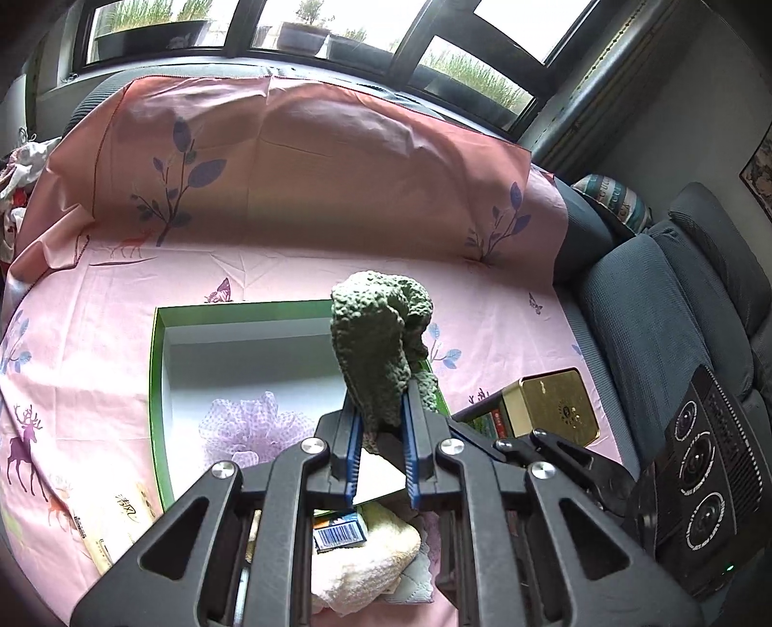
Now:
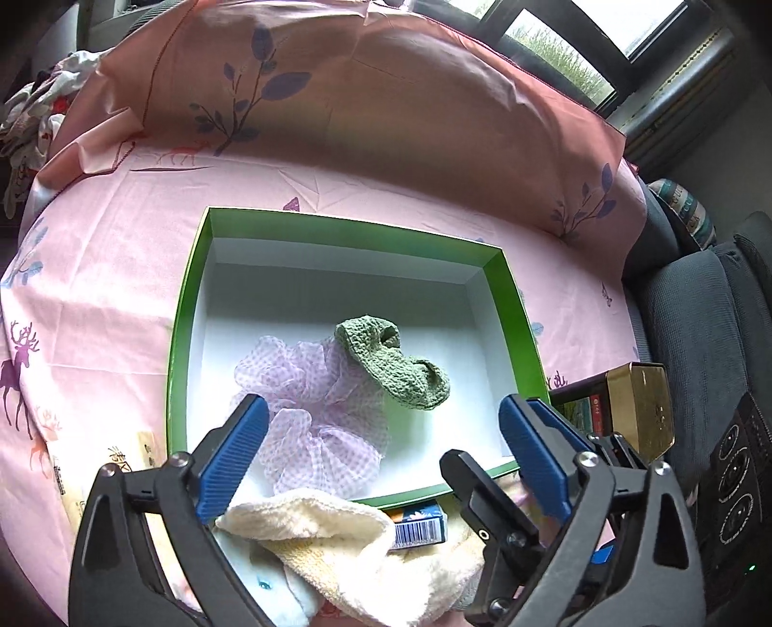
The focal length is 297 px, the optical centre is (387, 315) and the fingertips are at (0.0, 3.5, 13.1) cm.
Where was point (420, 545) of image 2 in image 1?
[346, 544]
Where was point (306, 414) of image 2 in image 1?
[253, 454]
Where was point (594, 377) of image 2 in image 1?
[494, 394]
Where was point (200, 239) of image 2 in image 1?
[156, 334]
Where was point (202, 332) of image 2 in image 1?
[169, 401]
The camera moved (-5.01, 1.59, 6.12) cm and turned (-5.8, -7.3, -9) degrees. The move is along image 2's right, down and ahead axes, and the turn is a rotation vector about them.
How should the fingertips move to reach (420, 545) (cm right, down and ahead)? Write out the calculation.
Same point in image 1: (346, 544)
Lens distortion: too large to triangulate
Depth by eye ≈ 13.2 cm
Right of the camera ≈ 1.9 cm
Down from the camera ≈ 13.2 cm
Offset = (right, down, depth) − fingertips = (1.9, 13.2, 13.2) − (0.0, 3.5, 13.1) = (1.9, 9.7, 0.1) cm
Between the fingers? no
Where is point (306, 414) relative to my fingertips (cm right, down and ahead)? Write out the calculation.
Same point in image 1: (253, 454)
Lens distortion: too large to triangulate
Depth by eye ≈ 16.7 cm
Right of the camera ≈ -4.8 cm
Down from the camera ≈ 5.9 cm
Offset = (right, down, depth) − fingertips = (-4.8, 5.9, 16.7) − (0.0, 3.5, 13.1) = (-4.8, 2.4, 3.6) cm
Between the fingers? no
